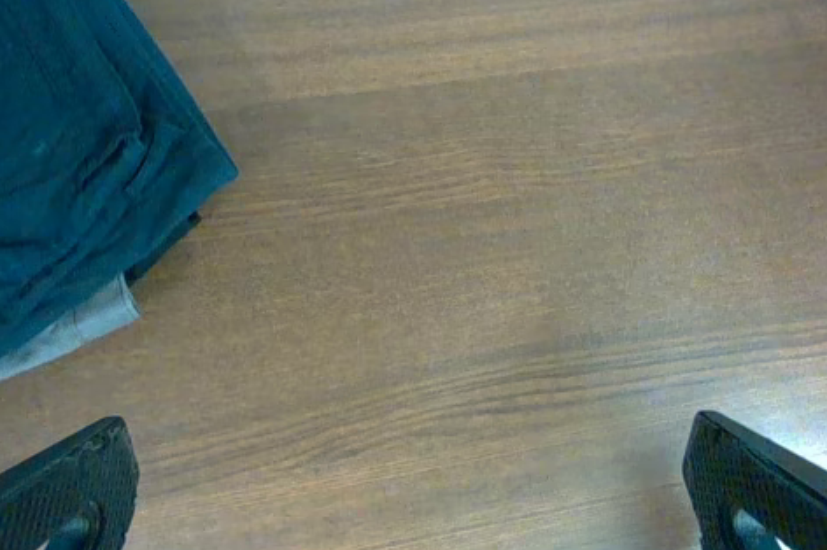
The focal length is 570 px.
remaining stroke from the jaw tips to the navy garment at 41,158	0.28 m
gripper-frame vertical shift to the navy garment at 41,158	0.04 m down
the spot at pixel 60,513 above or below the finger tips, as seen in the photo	below
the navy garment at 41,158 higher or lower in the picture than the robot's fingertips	higher
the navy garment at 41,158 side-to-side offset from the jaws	0.24 m to the left
